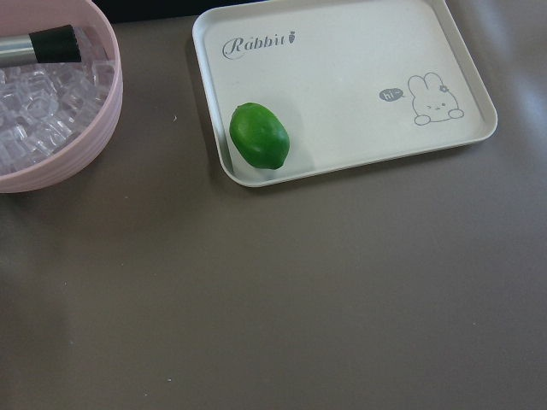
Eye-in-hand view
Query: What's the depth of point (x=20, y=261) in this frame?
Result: about 36.0 centimetres
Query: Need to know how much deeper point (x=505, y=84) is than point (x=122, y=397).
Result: about 13.2 centimetres
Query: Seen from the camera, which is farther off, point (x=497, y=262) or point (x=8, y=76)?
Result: point (x=497, y=262)
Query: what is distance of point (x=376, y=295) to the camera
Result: about 37.6 centimetres
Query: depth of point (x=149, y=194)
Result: about 39.0 centimetres
